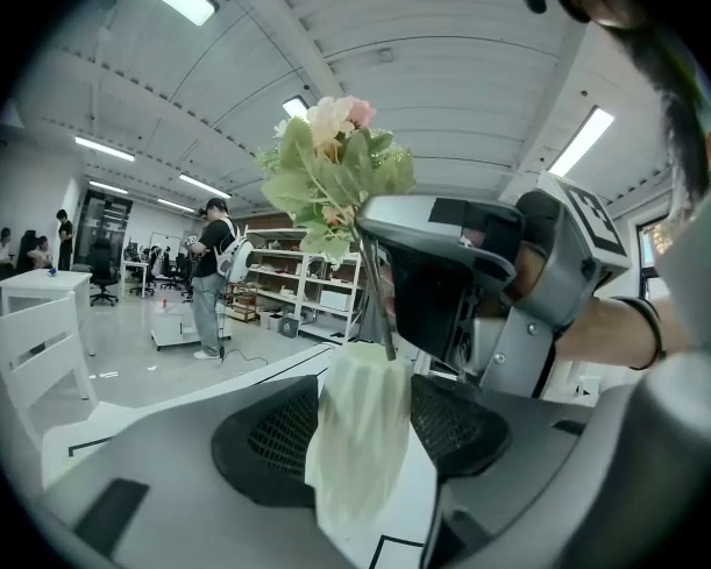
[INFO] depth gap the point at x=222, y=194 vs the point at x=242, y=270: 1.48 m
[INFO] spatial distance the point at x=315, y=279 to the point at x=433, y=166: 2.39 m
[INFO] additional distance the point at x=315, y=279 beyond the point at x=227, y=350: 1.04 m
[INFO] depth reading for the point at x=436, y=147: 1.68 m
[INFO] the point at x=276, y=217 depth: 3.97 m
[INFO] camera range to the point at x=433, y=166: 2.05 m
